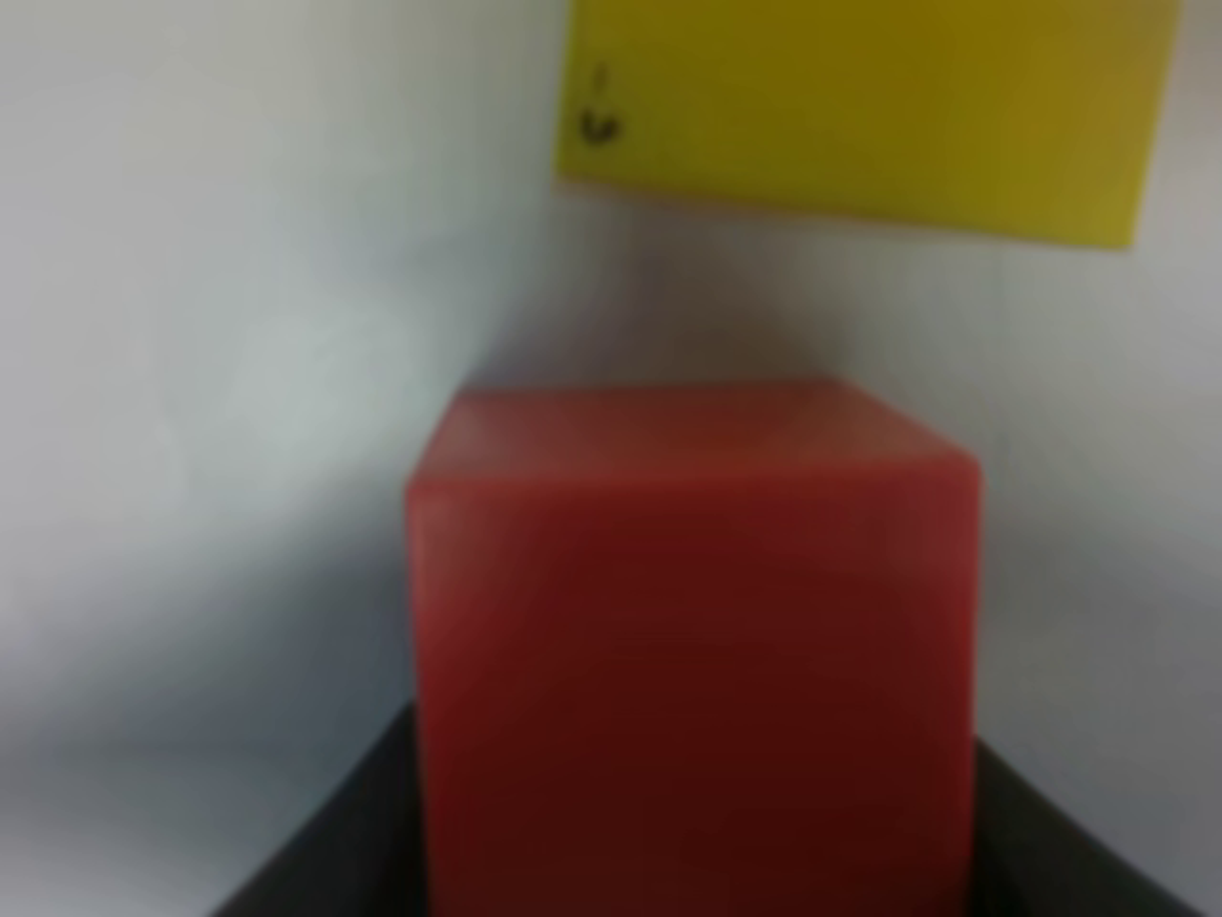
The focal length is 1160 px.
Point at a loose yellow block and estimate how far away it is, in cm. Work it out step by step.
Pixel: (869, 115)
Edges: (558, 124), (1156, 124)
Size in pixels = 1156 − 558 = 598 px
True size ≈ 3.7 cm
Distance = focal length × true size / size in pixels = 1160 × 3.7 / 598 = 7.2 cm
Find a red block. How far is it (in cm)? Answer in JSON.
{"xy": [697, 652], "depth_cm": 8.8}
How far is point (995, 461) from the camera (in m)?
0.115
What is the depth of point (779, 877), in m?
0.093
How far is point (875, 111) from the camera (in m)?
0.073
